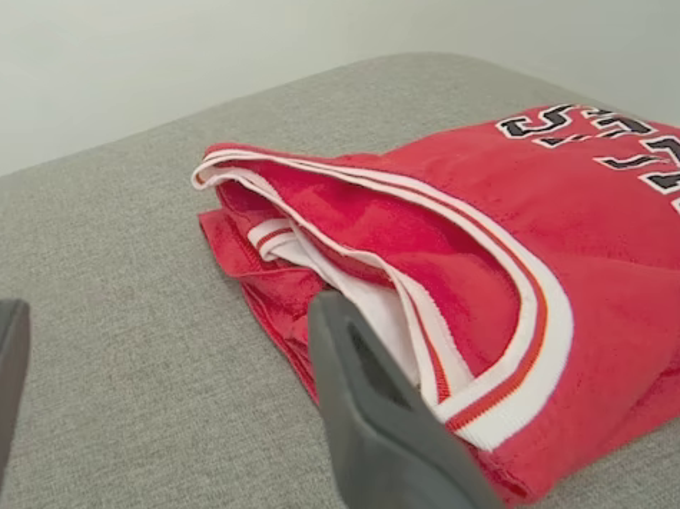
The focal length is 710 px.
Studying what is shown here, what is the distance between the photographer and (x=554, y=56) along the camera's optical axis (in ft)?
2.53

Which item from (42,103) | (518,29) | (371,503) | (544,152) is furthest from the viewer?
(518,29)

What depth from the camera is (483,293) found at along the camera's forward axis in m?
0.23

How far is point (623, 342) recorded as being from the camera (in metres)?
0.21

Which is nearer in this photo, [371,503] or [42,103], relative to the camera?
[371,503]

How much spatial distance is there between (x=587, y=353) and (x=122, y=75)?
1.662 feet

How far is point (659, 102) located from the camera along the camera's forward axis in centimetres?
85.0

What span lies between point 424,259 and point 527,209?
0.05 m

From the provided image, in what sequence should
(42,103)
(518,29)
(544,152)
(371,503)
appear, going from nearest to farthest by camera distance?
(371,503), (544,152), (42,103), (518,29)

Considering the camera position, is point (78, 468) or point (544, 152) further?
point (544, 152)

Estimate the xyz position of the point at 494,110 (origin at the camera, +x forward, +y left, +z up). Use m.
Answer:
(0.418, -0.083, 0.079)

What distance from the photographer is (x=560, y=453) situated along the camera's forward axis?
7.44 inches

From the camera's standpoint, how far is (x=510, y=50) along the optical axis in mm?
747

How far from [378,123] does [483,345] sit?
0.750ft

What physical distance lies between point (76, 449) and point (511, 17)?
2.092 ft

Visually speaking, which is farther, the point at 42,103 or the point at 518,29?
the point at 518,29

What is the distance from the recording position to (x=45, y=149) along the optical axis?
59.9 cm

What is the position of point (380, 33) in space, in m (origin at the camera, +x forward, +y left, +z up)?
(0.685, -0.034, 0.205)

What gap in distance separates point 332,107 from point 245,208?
0.587ft

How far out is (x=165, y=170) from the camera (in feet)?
1.30

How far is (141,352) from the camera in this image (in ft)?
0.85

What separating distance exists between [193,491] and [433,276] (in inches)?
4.07

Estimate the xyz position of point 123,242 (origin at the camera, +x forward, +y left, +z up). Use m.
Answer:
(0.327, 0.104, 0.007)
